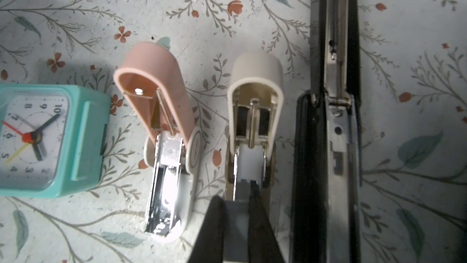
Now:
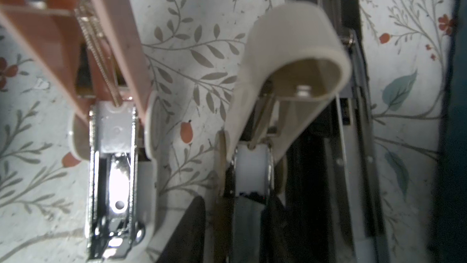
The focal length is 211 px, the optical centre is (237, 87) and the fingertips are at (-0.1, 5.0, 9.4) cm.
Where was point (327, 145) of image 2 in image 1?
[322, 191]
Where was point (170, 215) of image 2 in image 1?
[198, 217]
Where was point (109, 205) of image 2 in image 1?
[161, 199]
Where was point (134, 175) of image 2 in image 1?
[177, 183]
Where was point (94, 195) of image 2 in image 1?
[153, 190]
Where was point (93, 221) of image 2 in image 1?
[151, 208]
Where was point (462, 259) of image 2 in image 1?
out of view
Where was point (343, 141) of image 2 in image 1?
[330, 186]
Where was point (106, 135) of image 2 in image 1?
[164, 153]
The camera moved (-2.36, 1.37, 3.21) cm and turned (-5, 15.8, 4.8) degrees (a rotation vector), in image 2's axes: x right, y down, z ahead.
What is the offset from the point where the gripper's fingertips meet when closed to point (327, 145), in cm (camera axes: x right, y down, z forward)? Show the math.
In image 1: (322, 191)
Lens distortion: small
With the camera's turn undone = (322, 191) rotated by (5, -15.8, -4.8) degrees = (265, 158)
Shift in x = 265 - 327 = -62 px
Pixels from centre = 265 - 237 = 28 px
Depth = (focal length × move right - pixels from centre × move ahead) / shift = (211 × (-2.36) - 28 × 3.21) / (-62) = (-497.96 - 89.88) / (-62) = -587.84 / (-62) = 9.5 cm
Right of the camera ≈ 4.1 cm
Down from the camera ≈ 2.4 cm
Offset = (right, down, depth) - fingertips = (4.1, 2.4, 9.5) - (-0.1, 5.0, 9.4) = (4.2, -2.6, 0.1) cm
Between the fingers? no
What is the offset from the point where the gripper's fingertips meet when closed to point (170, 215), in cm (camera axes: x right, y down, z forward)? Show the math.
In image 1: (198, 217)
Lens distortion: small
With the camera's turn undone = (198, 217) rotated by (5, -15.8, -4.8) degrees = (148, 208)
Shift in x = 148 - 170 = -22 px
Pixels from centre = 148 - 237 = -89 px
Depth = (focal length × move right - pixels from centre × move ahead) / shift = (211 × (-2.36) - (-89) × 3.21) / (-22) = (-497.96 - (-285.69)) / (-22) = -212.27 / (-22) = 9.6 cm
Right of the camera ≈ -3.0 cm
Down from the camera ≈ 5.4 cm
Offset = (right, down, depth) - fingertips = (-3.0, 5.4, 9.6) - (-0.1, 5.0, 9.4) = (-2.9, 0.4, 0.2) cm
Between the fingers? maybe
